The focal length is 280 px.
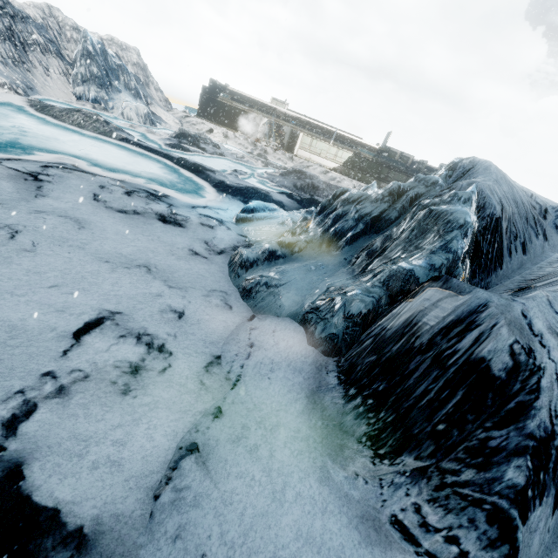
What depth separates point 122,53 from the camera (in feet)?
97.4

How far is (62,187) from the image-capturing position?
927cm

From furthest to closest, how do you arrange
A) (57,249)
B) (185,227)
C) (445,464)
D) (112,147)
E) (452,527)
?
(112,147) > (185,227) > (57,249) > (445,464) > (452,527)

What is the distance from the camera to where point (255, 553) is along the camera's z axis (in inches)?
110

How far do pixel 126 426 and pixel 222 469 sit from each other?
1.43 metres

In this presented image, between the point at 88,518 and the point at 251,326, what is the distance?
3873 mm

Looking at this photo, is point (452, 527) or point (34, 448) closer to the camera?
point (452, 527)

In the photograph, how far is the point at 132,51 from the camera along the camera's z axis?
3039 cm

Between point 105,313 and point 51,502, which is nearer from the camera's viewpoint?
point 51,502

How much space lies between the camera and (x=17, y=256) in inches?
231

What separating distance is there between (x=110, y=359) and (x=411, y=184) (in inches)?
327

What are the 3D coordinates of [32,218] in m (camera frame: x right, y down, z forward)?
(-6.32, -1.56, 7.16)

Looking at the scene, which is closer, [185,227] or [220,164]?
[185,227]

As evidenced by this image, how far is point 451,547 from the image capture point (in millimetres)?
2674

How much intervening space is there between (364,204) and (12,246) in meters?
8.49

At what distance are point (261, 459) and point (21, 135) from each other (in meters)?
18.0

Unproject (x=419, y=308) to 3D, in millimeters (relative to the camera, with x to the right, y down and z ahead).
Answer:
(2031, 421, 4023)

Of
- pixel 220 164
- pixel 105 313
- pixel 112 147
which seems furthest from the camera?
pixel 220 164

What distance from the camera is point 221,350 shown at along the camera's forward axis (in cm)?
552

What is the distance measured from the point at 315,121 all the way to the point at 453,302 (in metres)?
40.4

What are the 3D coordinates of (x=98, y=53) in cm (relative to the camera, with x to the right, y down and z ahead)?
(-1648, -2062, 2553)

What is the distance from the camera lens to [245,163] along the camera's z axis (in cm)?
2556

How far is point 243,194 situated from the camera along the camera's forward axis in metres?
15.2
